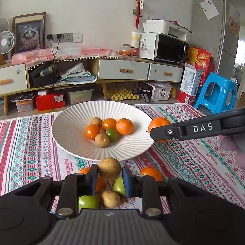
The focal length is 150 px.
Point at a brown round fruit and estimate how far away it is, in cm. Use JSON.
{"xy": [109, 168], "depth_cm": 14.3}
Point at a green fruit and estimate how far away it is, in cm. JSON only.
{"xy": [88, 202], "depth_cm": 18.1}
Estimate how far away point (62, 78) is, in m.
1.03
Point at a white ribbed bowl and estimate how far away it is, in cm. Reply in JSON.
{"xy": [70, 133], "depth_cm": 29.2}
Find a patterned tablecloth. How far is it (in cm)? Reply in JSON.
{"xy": [14, 141], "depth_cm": 29.3}
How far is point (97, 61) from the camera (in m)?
1.05
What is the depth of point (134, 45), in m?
1.25
